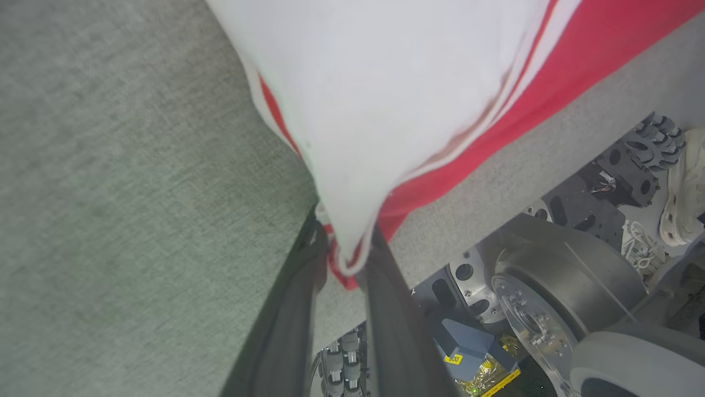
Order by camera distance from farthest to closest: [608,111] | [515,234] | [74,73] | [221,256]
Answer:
[515,234] > [608,111] > [221,256] > [74,73]

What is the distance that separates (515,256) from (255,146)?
0.365 meters

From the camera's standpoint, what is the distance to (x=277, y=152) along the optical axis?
91mm

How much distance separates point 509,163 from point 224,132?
0.375 feet

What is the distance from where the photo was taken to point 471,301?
393 millimetres

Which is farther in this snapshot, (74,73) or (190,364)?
(190,364)

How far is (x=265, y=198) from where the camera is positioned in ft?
0.312

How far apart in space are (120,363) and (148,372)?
11 millimetres

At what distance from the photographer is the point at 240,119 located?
0.085m

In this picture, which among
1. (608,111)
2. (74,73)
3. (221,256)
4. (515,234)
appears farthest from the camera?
(515,234)

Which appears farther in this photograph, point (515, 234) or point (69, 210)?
point (515, 234)

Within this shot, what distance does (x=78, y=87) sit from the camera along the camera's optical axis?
2.86 inches

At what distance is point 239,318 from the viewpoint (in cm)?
10.8

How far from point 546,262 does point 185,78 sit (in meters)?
0.373

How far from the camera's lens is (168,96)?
0.259ft

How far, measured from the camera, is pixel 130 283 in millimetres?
93

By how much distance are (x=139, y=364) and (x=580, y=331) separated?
0.350 m

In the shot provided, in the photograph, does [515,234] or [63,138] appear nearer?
[63,138]

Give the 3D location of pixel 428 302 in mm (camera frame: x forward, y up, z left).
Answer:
(377, -160, -107)

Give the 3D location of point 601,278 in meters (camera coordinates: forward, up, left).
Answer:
(0.261, -0.091, -0.251)

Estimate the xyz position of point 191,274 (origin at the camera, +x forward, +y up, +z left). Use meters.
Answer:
(0.097, -0.032, 0.059)

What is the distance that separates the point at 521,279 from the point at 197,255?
1.172 ft

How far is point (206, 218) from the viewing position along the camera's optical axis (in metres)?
0.092
